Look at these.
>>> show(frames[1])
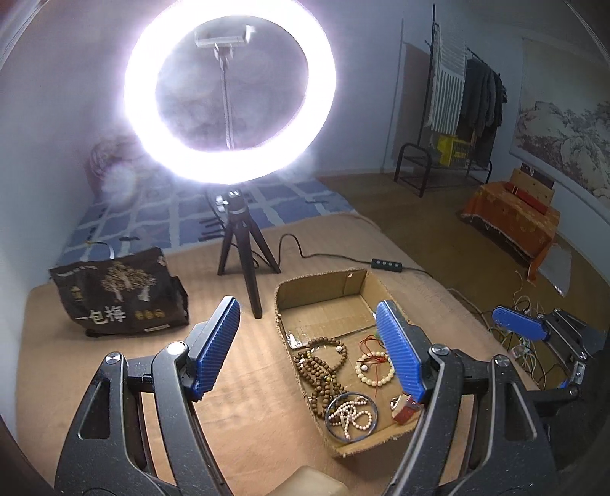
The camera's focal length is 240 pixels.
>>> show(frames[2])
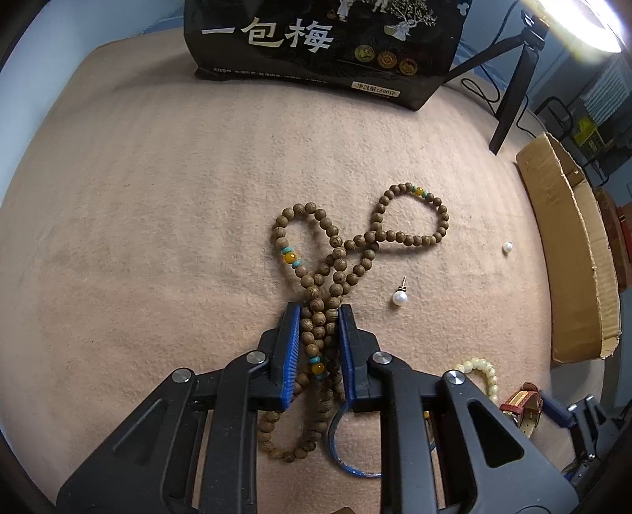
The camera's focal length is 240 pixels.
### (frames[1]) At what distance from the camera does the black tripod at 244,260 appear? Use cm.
about 35.2 cm

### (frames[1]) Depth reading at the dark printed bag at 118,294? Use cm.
about 26.7 cm

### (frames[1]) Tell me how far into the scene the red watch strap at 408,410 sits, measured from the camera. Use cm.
about 19.8 cm

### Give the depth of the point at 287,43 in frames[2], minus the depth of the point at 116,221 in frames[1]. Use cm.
-44.8 cm

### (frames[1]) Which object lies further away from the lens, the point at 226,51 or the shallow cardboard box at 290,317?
the shallow cardboard box at 290,317

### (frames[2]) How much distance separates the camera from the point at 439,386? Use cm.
about 6.4 cm

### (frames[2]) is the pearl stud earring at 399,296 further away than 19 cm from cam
no

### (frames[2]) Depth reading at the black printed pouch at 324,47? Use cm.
about 15.0 cm

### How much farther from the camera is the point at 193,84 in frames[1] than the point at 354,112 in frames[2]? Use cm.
2.9 cm

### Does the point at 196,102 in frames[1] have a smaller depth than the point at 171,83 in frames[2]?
no

